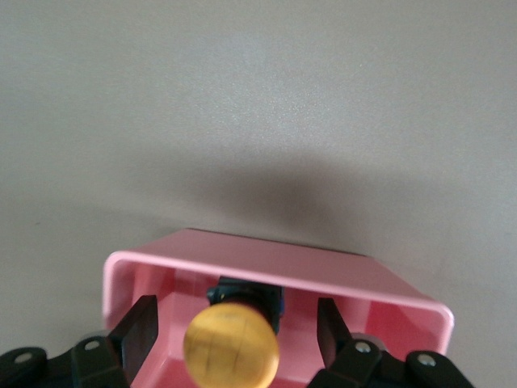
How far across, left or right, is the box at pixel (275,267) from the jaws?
1.7 cm right
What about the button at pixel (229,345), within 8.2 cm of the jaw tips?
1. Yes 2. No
1. Yes
